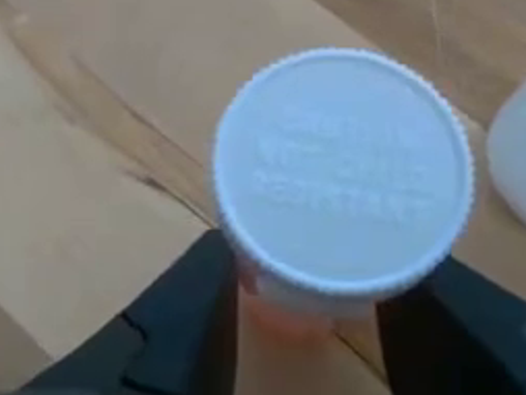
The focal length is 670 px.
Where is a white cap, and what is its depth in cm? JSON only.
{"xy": [344, 170], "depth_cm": 6.7}
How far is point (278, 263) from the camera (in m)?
0.064
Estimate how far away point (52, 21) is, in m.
0.143
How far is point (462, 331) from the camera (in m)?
0.070
